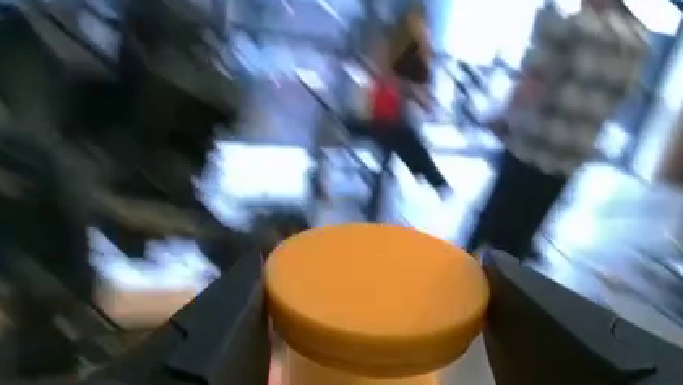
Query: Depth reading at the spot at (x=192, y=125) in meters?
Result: The camera is separated from the spot at (x=192, y=125) by 0.30m.
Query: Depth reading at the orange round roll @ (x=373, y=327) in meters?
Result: The camera is separated from the orange round roll @ (x=373, y=327) by 0.09m.
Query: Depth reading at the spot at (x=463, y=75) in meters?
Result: The camera is separated from the spot at (x=463, y=75) by 3.47m.
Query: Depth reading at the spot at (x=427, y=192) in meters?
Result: The camera is separated from the spot at (x=427, y=192) by 3.02m.
